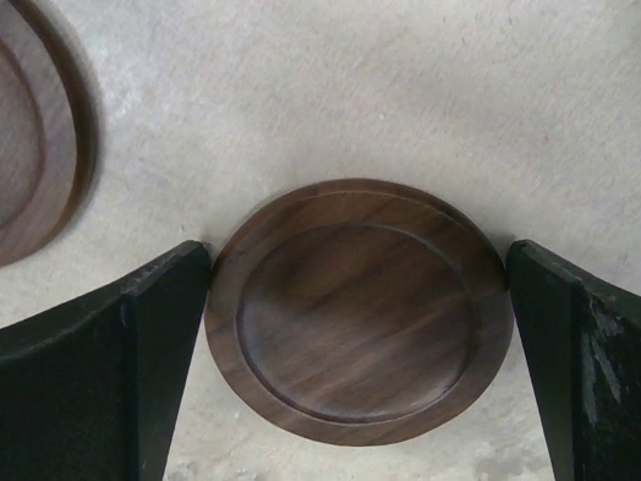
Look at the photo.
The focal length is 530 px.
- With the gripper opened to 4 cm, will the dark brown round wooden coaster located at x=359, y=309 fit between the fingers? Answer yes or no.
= No.
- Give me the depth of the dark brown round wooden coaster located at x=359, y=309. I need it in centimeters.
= 15.0
